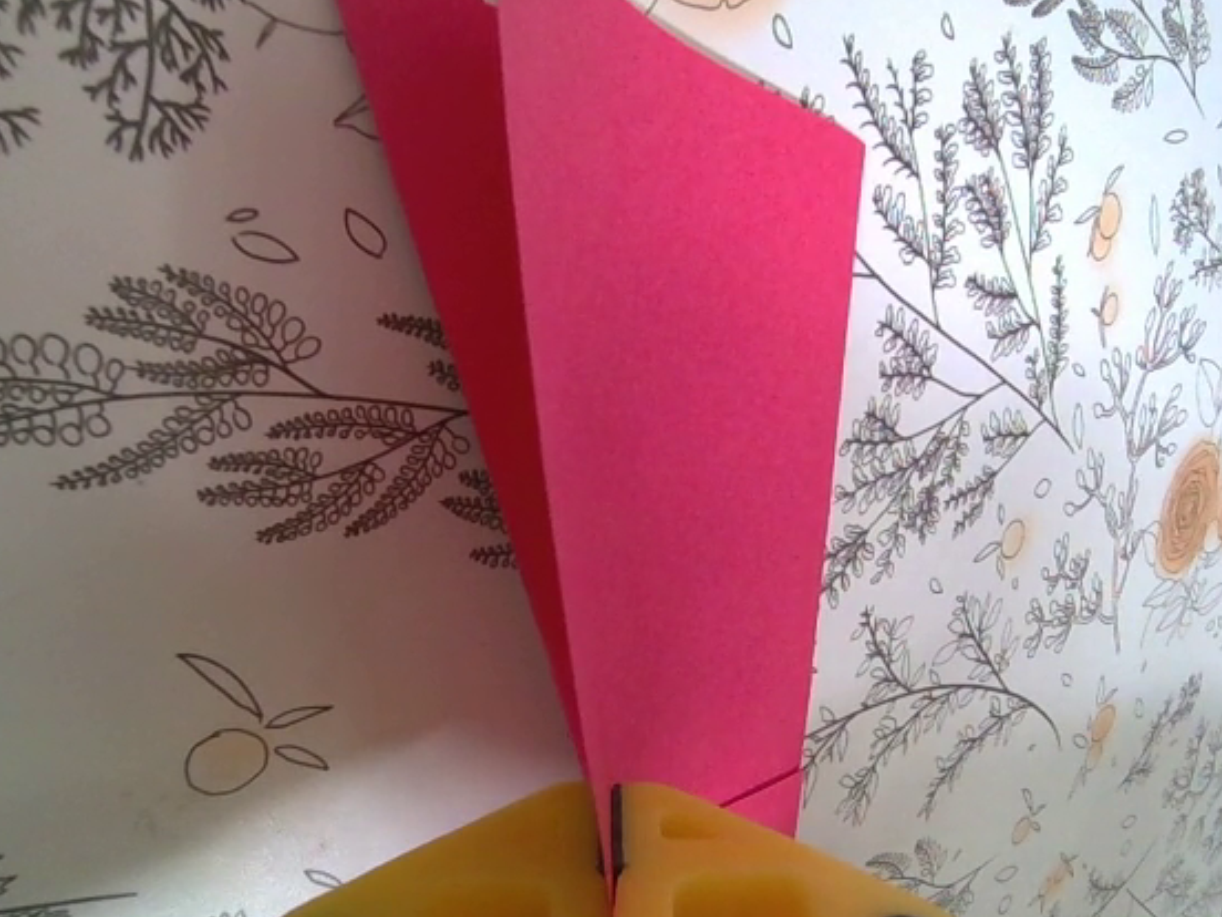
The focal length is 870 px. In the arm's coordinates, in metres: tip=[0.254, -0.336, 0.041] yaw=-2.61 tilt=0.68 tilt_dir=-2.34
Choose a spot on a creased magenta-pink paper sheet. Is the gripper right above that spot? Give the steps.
Creased magenta-pink paper sheet: pixel (682, 202)
Where the gripper would land: (489, 729)
Gap right in the picture ≈ 0.030 m
Gap up in the picture ≈ 0.066 m
Picture right, in the arm's axes = (cos(yaw), sin(yaw)) = (cos(-2.61), sin(-2.61)) = (-0.862, -0.507)
Picture up, in the arm's axes = (-sin(yaw), cos(yaw)) = (0.507, -0.862)
Move = gap right · picture right + gap up · picture up = 0.030 · (-0.862, -0.507) + 0.066 · (0.507, -0.862) = (0.008, -0.072) m
Goal = tip + move = (0.254, -0.336) + (0.008, -0.072) = (0.262, -0.408) m
Length of the move = √(0.008² + (-0.072)²) = 0.072 m
Lined up (within 0.02 m)? 0.072 ≥ 0.02, so no
